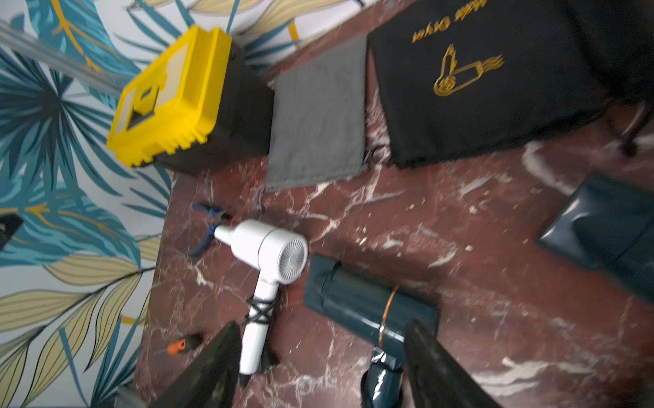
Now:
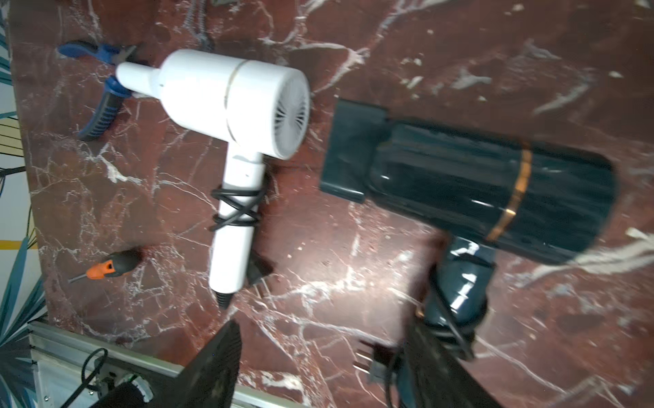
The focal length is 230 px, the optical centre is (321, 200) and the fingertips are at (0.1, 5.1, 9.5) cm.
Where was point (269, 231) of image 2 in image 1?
[280, 330]
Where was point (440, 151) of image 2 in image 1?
[353, 290]
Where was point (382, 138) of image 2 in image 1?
[329, 279]
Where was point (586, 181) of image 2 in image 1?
[419, 314]
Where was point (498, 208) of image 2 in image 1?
[377, 328]
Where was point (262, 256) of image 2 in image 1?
[273, 349]
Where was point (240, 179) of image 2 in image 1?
[263, 293]
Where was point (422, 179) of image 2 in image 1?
[343, 306]
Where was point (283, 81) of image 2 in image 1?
[287, 242]
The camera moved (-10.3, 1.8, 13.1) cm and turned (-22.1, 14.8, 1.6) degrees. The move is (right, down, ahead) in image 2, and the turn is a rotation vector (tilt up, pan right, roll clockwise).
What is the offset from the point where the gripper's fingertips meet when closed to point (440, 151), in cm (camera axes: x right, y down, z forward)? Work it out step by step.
Same point in image 1: (353, 290)
Lens distortion: small
With the camera's turn undone = (353, 290) rotated by (22.1, -14.8, -1.6) degrees = (294, 196)
Parallax in x = 294 - 440 = -146 px
Pixels from centre = 294 - 321 = -27 px
Depth = (focal length · move right - pixels from centre · move ahead) / parallax = (230 · (-10.3) - (-27) · 13.1) / (-146) = (-2369 - (-353.7)) / (-146) = -2015.3 / (-146) = 13.8 cm
Right of the camera ≈ 7.2 cm
Down from the camera ≈ -2.8 cm
From the fingertips = (right, down, depth) - fingertips = (7.2, -2.8, 13.8) - (0.1, 5.1, 9.5) = (7.1, -7.9, 4.3) cm
If I closed now, would that point be between the fingertips? no
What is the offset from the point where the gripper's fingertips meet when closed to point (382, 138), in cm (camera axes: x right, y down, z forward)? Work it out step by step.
Same point in image 1: (329, 279)
Lens distortion: small
With the camera's turn undone = (329, 279) rotated by (22.1, -14.8, -1.6) degrees = (270, 188)
Parallax in x = 270 - 382 = -112 px
Pixels from centre = 270 - 321 = -51 px
Depth = (focal length · move right - pixels from centre · move ahead) / parallax = (230 · (-10.3) - (-51) · 13.1) / (-112) = (-2369 - (-668.1)) / (-112) = -1700.9 / (-112) = 15.2 cm
Right of the camera ≈ 4.1 cm
Down from the camera ≈ -3.8 cm
From the fingertips = (right, down, depth) - fingertips = (4.1, -3.8, 15.2) - (0.1, 5.1, 9.5) = (4.0, -8.9, 5.7) cm
If I closed now, would that point be between the fingertips? no
